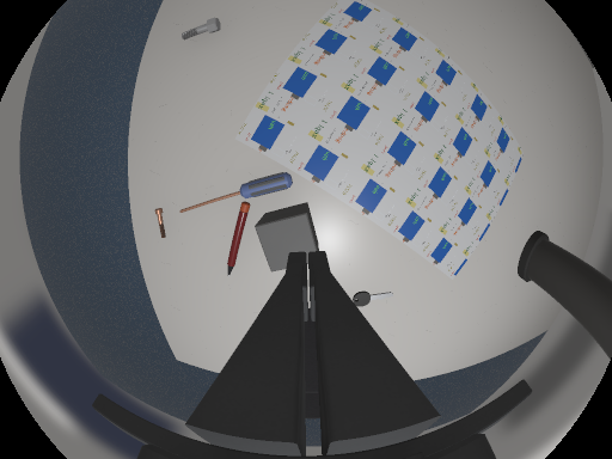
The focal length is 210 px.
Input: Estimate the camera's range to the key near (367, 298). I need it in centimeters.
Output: 21.8 cm
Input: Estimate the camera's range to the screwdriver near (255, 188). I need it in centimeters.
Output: 17.0 cm
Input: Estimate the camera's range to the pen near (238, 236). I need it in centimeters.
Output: 19.1 cm
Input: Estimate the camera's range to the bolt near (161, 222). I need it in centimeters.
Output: 19.1 cm
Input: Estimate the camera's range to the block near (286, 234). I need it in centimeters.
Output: 15.4 cm
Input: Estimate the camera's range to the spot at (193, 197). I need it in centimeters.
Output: 18.7 cm
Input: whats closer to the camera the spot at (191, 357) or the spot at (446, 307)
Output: the spot at (446, 307)
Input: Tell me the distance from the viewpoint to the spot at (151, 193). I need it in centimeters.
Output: 18.6 cm
